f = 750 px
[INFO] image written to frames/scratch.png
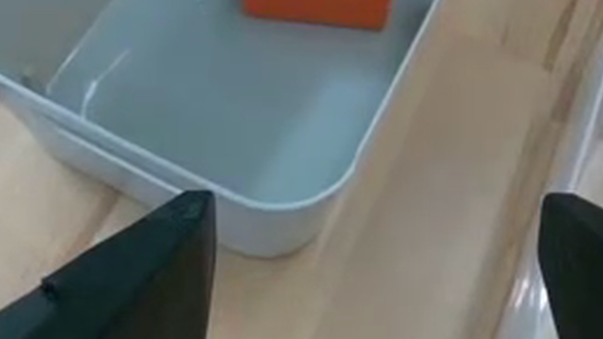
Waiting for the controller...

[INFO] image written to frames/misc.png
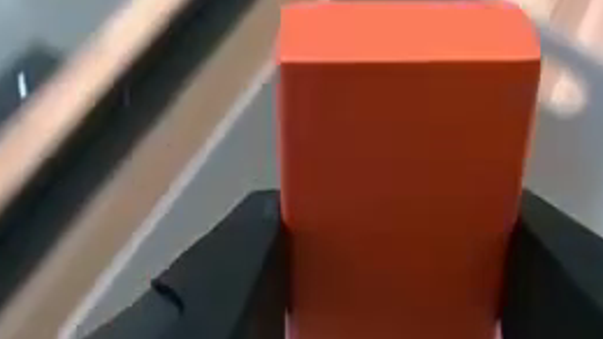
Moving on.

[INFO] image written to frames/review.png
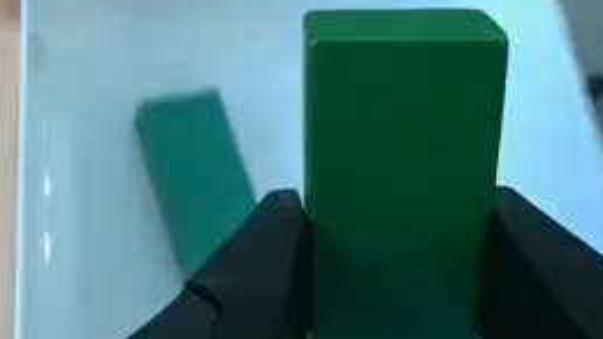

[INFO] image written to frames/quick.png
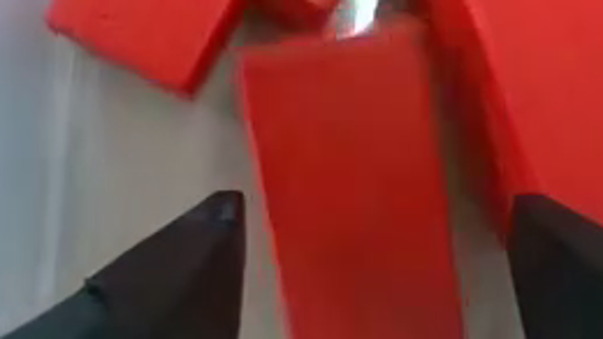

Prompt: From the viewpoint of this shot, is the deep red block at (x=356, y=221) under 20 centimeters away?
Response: yes

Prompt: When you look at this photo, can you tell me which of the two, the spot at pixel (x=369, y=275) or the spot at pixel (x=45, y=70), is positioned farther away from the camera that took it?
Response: the spot at pixel (x=45, y=70)

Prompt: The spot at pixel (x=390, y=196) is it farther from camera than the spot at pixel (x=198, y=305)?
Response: yes

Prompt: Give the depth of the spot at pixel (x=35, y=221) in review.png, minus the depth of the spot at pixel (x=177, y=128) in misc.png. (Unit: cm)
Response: -9.3 centimeters

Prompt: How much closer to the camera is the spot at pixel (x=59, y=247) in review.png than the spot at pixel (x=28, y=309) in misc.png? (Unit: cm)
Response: 5.3 centimeters

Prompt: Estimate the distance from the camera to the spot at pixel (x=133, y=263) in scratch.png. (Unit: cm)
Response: approx. 8.2 centimeters

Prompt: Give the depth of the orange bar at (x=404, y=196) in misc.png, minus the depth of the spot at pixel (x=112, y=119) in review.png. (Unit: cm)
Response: -14.5 centimeters

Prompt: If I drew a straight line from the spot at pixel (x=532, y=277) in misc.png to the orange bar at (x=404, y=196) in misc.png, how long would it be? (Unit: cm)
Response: approx. 1.7 centimeters

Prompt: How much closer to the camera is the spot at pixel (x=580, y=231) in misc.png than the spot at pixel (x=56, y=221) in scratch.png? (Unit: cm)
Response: 19.7 centimeters

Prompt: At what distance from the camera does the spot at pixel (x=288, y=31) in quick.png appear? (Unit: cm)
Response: approx. 15.0 centimeters

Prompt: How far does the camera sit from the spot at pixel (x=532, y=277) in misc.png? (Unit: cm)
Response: approx. 8.7 centimeters

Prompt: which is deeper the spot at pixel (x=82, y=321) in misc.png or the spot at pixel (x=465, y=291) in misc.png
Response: the spot at pixel (x=82, y=321) in misc.png

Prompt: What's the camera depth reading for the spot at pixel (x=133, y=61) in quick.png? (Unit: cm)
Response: approx. 13.0 centimeters

